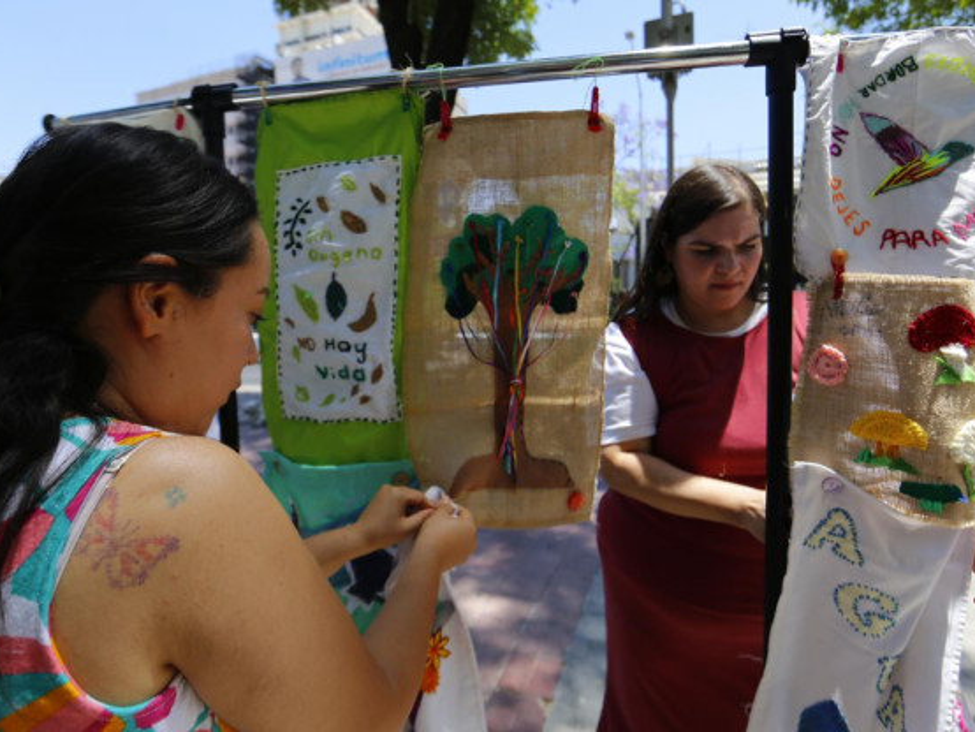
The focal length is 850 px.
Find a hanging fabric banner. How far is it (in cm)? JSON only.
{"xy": [509, 315], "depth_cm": 112.4}
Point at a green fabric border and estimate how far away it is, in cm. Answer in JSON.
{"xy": [315, 146], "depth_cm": 122.4}
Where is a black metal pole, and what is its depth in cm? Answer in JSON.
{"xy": [780, 282], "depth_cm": 96.9}
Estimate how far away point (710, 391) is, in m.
1.160
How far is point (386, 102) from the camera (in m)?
1.166
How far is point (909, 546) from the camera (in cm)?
92.4
